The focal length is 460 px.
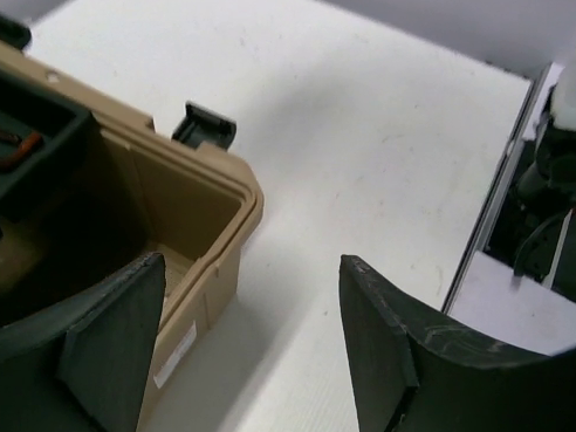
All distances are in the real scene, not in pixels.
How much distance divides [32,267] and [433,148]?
1.645 feet

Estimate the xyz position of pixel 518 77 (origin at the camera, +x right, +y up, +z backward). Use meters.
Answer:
(0.349, 0.210, -0.709)

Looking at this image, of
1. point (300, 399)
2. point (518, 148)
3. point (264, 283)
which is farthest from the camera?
point (518, 148)

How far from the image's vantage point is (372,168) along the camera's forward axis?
23.01 inches

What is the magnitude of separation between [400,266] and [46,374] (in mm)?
470

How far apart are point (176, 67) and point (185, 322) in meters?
0.45

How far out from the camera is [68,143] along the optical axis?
1.141ft

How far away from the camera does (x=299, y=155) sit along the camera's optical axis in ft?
1.92

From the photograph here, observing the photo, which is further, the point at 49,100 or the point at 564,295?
the point at 564,295

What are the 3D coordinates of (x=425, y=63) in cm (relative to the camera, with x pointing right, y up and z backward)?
(20.9, 23.2, -70.7)

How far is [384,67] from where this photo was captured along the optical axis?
2.275ft

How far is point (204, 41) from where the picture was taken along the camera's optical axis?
0.70 meters

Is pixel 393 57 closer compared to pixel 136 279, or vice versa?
pixel 136 279

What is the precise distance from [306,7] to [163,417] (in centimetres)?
65.2

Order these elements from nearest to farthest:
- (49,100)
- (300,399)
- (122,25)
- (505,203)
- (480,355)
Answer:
(480,355), (49,100), (300,399), (505,203), (122,25)

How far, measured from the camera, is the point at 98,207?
48.8 cm

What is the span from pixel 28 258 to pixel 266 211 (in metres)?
0.26

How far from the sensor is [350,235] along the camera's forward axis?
1.730 feet

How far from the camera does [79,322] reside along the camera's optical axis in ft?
0.28

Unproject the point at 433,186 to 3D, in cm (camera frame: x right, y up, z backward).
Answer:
(17.9, 3.6, -57.6)

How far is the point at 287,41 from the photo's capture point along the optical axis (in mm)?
711

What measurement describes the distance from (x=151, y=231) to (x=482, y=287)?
0.36m

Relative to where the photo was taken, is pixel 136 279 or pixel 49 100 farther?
pixel 49 100
